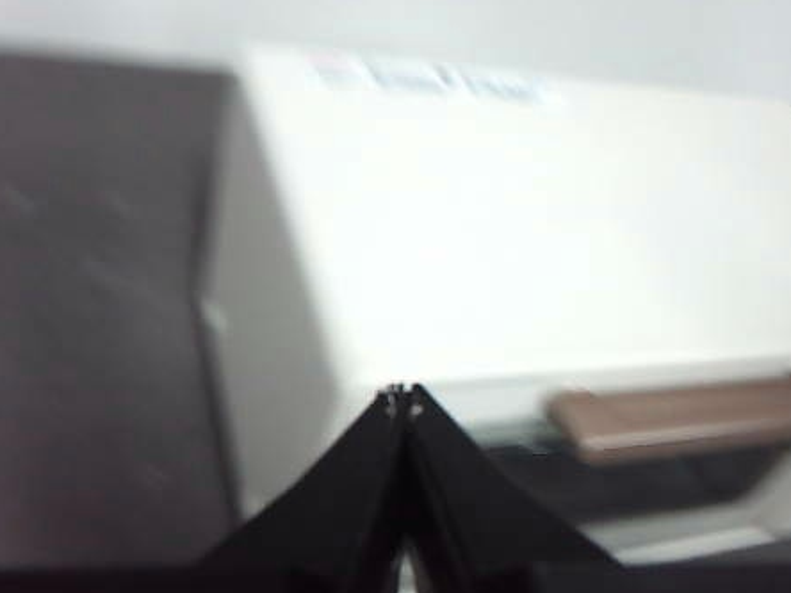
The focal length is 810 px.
Quick one: lateral offset from the jaws to the bar handle near (697, 414)? Report lengths in cm. Roughly is fine. Say it as you would aloud.
right eleven centimetres

How far forward until the jaws are level with the bar handle near (697, 414)? Report lengths in cm. Roughly is fine. Say it as you would aloud.
sixteen centimetres

